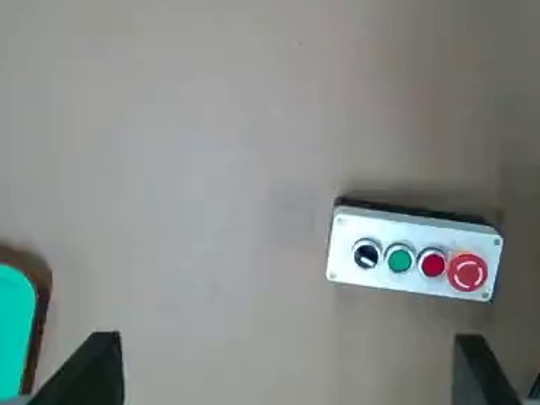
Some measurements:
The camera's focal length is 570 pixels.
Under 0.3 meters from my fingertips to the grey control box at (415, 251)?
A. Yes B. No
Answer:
B.
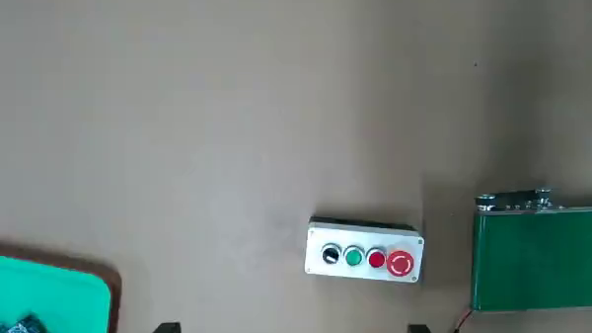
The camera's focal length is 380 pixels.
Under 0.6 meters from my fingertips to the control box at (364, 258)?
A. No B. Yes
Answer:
B.
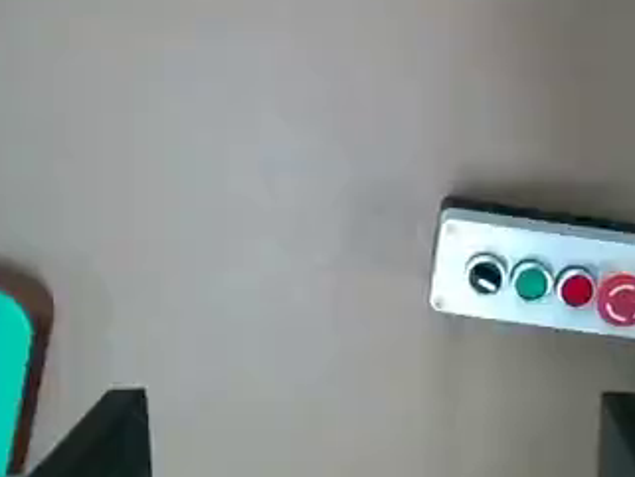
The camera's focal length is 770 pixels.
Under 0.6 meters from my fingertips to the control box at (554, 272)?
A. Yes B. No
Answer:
A.
